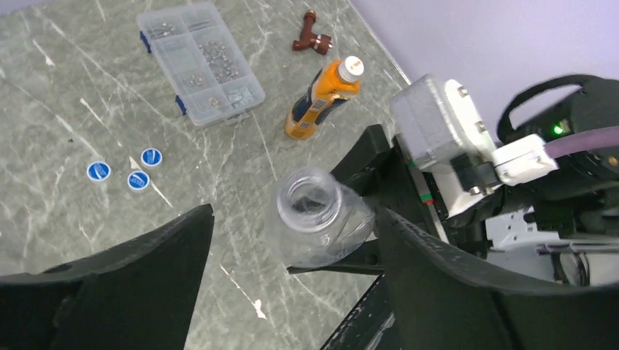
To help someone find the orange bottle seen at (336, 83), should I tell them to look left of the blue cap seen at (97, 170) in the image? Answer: no
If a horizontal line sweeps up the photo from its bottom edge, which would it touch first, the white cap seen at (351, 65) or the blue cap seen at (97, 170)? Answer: the blue cap
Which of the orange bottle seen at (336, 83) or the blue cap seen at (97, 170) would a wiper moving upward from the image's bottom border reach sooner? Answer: the blue cap
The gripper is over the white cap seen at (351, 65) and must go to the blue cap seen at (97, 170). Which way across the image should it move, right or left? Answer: left
